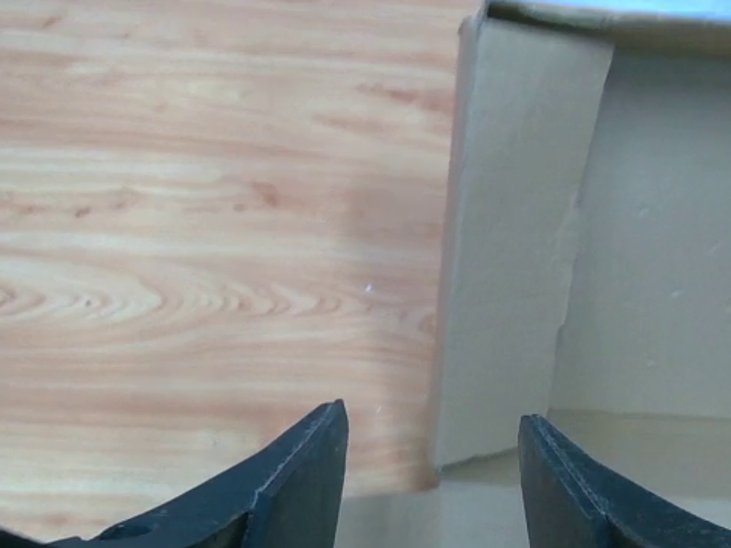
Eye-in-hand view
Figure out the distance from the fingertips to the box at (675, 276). 0.194 m
